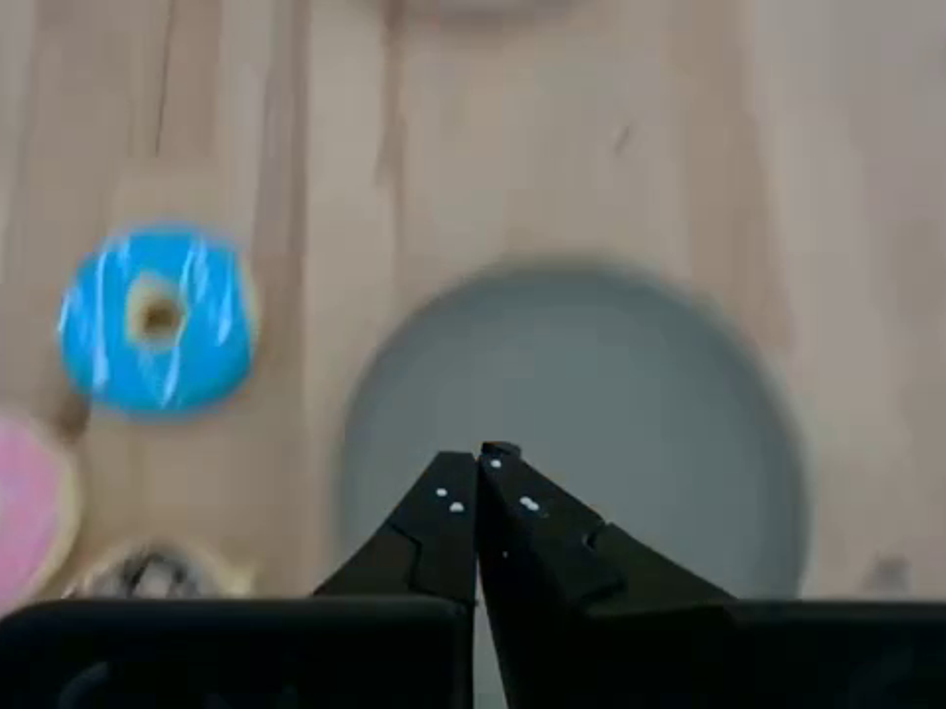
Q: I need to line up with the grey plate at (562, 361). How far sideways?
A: 5.8 cm right
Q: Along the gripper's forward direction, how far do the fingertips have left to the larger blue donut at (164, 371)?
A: 14.2 cm
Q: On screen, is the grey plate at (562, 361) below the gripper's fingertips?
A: no
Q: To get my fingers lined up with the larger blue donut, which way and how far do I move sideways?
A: 11.0 cm left
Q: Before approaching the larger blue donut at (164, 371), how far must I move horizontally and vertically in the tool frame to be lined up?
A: 11.0 cm left; 4.0 cm down
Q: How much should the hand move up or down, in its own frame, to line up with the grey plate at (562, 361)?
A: 4.8 cm down
